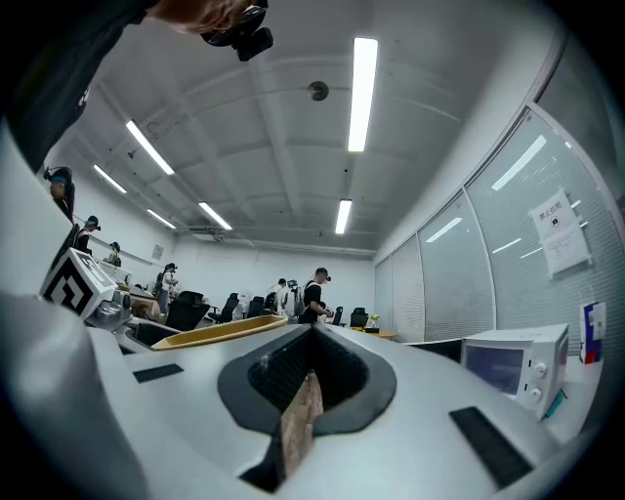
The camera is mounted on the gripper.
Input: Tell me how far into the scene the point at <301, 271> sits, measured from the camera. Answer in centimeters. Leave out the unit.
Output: 406.8
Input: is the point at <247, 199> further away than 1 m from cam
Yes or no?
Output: Yes.
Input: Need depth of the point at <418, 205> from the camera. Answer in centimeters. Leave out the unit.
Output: 198.6
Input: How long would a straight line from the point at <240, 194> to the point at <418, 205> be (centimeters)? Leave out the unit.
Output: 387.6
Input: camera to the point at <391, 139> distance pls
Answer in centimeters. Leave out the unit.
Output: 182.3
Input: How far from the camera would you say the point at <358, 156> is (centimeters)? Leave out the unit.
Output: 222.5
